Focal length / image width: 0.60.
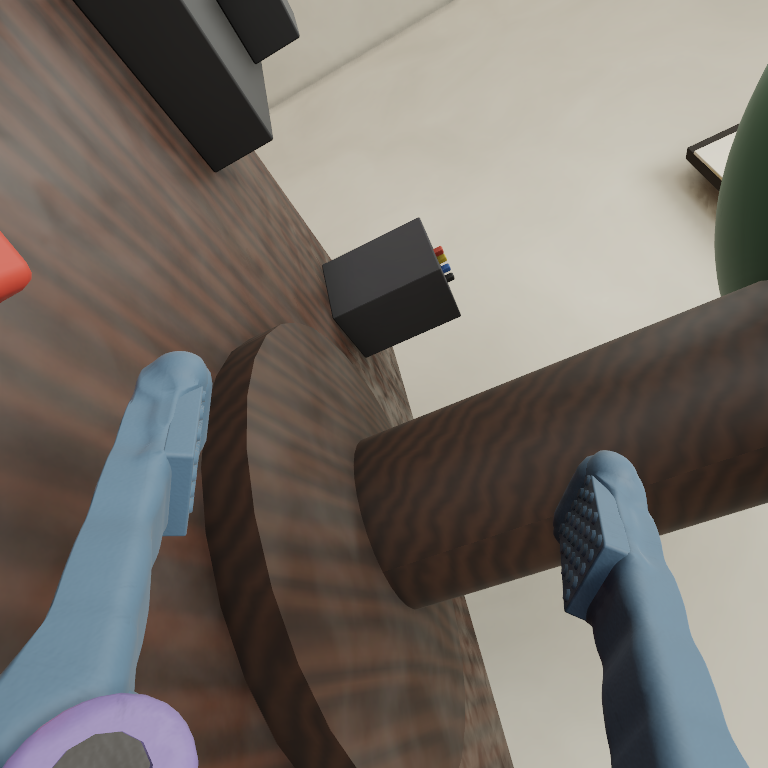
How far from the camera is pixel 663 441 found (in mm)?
243

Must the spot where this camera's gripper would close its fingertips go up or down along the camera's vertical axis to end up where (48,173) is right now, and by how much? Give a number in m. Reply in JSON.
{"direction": "up", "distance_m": 0.106}

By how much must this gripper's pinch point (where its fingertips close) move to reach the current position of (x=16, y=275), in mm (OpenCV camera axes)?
(-92, -44, -18)

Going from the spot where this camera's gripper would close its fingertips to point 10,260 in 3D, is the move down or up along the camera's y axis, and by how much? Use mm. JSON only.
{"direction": "up", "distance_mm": 47}

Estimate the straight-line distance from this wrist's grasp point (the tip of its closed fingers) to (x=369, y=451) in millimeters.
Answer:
176

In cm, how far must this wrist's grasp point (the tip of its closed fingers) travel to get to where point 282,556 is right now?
10.1

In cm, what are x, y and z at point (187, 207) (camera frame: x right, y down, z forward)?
(-12.7, -11.4, 30.9)

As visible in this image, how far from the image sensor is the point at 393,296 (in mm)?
521

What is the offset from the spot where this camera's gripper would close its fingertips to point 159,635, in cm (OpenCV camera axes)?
(-8.0, 6.9, 2.9)

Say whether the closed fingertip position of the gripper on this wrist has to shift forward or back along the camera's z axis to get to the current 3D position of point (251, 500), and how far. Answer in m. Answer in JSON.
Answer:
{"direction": "forward", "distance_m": 0.068}

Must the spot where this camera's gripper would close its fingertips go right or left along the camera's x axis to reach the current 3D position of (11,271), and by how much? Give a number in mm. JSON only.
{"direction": "left", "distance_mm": 93}

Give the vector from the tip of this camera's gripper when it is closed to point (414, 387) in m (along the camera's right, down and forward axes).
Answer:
(0.068, -0.009, 0.965)

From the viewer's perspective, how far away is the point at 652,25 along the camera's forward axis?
134.7 centimetres

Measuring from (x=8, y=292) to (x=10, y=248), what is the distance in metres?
0.012

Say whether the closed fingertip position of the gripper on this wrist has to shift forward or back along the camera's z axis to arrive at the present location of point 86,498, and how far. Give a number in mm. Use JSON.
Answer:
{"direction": "forward", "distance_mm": 23}

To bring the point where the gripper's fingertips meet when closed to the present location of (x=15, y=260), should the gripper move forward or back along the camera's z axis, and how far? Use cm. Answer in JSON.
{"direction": "back", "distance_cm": 1.8}

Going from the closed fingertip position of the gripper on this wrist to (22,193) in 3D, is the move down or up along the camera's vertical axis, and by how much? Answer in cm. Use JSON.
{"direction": "up", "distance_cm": 9.1}

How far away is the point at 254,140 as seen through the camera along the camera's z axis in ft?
1.181
